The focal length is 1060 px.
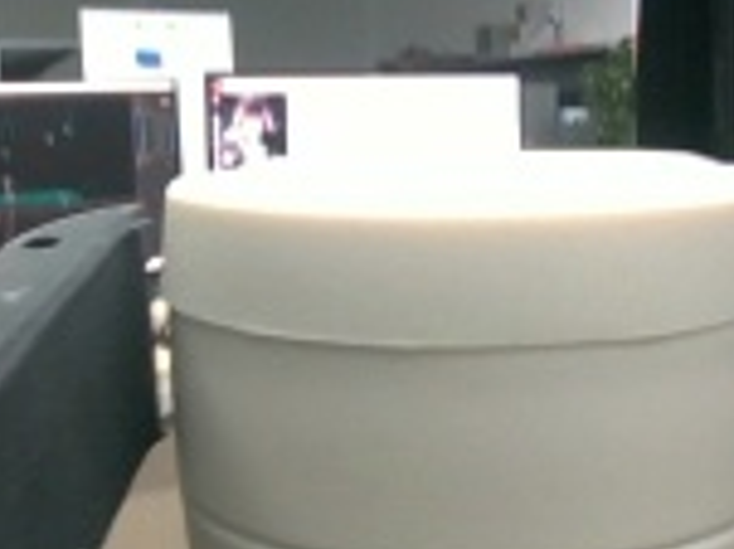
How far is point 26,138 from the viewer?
5.537ft

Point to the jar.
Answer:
[478, 405]

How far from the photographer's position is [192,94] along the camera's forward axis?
5.883 feet

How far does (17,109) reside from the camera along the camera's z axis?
1.678m

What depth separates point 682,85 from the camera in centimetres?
130.5

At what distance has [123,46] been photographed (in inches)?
186.21

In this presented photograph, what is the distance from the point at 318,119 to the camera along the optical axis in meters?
1.868
